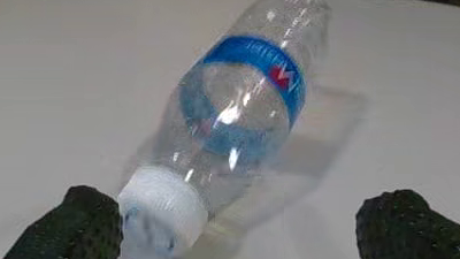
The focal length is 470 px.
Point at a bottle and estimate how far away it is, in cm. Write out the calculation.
Location: (235, 107)
Endpoints: (173, 94), (269, 159)
Size in pixels = √((269 - 173)² + (159 - 94)²) = 116 px
Actual size ≈ 4.7 cm
Depth = focal length · actual size / size in pixels = 470 · 4.7 / 116 = 19.0 cm
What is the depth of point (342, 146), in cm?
24.1
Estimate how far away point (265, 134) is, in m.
0.179
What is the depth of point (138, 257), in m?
0.168
